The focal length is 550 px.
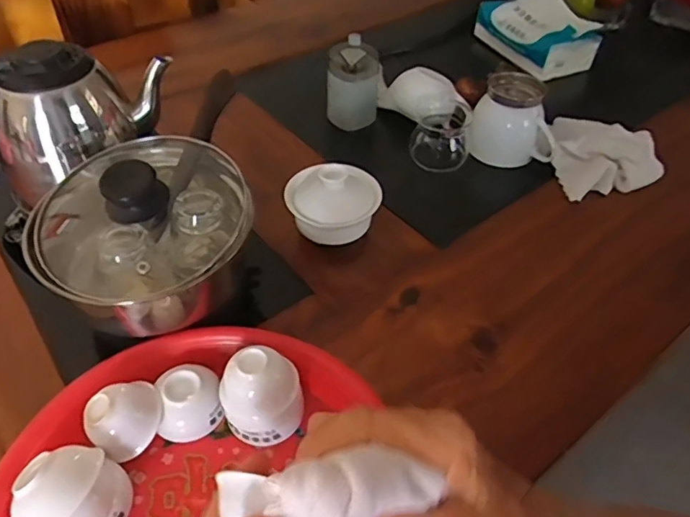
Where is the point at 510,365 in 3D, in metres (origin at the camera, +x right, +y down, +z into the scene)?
(0.129, 0.083, 0.433)

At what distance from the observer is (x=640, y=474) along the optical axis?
1.185 m

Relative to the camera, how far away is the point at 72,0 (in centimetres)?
125.2

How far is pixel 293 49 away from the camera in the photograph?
769 mm

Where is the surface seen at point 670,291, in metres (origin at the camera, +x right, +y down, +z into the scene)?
(0.277, 0.028, 0.477)

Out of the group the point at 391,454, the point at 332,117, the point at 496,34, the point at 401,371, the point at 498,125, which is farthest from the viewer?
the point at 496,34

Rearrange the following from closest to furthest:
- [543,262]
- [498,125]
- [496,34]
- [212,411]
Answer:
[212,411] < [543,262] < [498,125] < [496,34]

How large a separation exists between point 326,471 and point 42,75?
41.0 cm

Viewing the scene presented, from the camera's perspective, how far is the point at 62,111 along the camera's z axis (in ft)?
1.518

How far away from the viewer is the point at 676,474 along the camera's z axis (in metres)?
1.186

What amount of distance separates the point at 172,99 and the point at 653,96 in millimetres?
714

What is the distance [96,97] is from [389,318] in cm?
32.1

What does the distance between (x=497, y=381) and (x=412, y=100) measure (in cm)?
33.3

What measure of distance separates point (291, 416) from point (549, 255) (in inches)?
11.18

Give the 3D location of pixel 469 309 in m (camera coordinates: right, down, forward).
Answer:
(0.104, 0.043, 0.465)

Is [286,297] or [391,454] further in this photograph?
[286,297]

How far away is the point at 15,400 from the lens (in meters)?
0.399

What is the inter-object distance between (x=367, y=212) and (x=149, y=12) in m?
1.376

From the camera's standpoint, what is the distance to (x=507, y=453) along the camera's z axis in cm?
39.1

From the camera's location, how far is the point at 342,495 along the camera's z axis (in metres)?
0.204

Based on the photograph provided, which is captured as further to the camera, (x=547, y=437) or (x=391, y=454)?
(x=547, y=437)

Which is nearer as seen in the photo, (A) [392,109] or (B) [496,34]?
(A) [392,109]

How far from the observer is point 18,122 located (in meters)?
0.459
